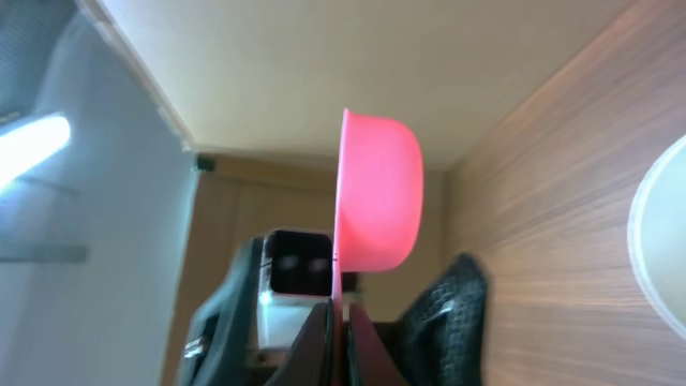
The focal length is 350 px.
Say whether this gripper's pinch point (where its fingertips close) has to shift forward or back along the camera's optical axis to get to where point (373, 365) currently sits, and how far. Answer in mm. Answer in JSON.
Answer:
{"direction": "back", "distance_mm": 34}

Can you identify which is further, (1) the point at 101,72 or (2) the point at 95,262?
(1) the point at 101,72

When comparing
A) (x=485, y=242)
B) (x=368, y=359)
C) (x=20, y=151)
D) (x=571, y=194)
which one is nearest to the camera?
(x=368, y=359)

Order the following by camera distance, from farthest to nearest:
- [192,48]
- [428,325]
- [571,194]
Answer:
[192,48] → [571,194] → [428,325]

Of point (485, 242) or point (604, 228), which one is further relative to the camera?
point (485, 242)

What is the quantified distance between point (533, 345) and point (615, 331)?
0.547 ft

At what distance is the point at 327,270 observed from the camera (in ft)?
0.677

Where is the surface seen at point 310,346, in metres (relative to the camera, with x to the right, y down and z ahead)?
(-0.006, 0.030, 0.068)

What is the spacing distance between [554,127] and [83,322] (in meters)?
2.434

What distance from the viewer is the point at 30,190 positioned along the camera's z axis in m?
1.919

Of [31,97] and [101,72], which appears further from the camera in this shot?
[101,72]

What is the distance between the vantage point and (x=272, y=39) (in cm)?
56.4

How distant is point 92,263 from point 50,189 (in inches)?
20.15

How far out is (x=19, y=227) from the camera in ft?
6.140

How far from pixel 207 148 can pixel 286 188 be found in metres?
0.256

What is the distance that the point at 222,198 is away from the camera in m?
0.998

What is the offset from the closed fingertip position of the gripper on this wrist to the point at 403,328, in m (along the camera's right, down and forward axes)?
(0.031, 0.031, 0.074)

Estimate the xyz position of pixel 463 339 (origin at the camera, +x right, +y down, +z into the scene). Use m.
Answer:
(0.042, 0.050, 0.118)

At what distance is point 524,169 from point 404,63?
0.297m

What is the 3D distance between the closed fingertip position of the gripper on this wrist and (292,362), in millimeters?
34

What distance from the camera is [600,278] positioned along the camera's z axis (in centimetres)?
44.3

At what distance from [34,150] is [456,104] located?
77.77 inches

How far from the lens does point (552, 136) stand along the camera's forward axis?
573 mm

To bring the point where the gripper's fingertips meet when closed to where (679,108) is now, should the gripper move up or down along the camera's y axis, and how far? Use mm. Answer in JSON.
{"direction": "up", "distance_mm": 125}

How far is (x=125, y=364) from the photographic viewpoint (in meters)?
1.932

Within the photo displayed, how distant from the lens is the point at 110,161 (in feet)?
7.072

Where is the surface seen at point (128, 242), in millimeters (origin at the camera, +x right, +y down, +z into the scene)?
(-1267, 301, 2069)
